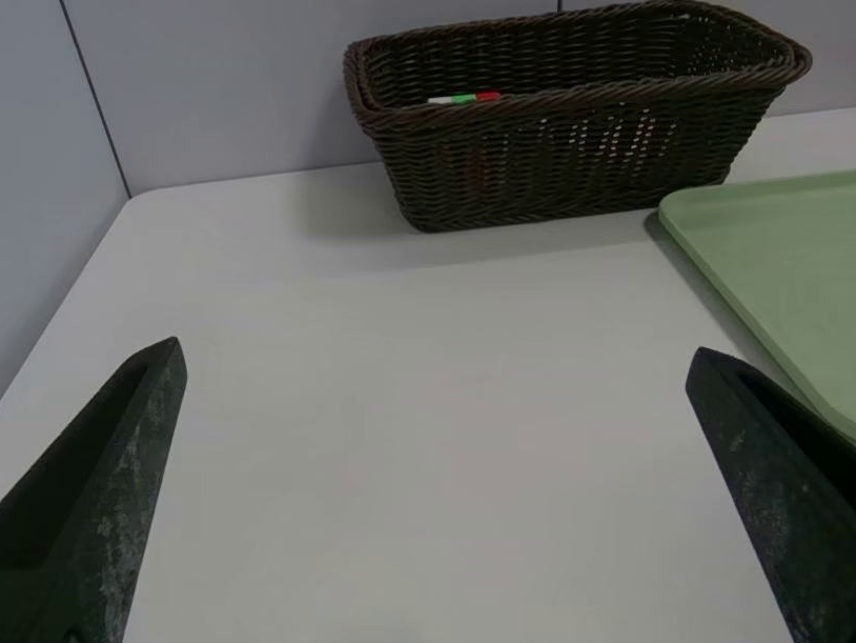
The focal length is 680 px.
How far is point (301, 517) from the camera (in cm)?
30.0
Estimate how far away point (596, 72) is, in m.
0.57
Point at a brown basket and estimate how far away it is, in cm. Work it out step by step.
Position in the image: (638, 85)
Edge pixels: (371, 138), (784, 86)
Span in pixels = sqrt((784 - 371)^2 + (138 - 86)^2) = 416 px
Physical span ≈ 25.9 cm
Depth = focal length * physical span / span in pixels = 680 * 25.9 / 416 = 42.3 cm
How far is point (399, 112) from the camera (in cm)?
41.8
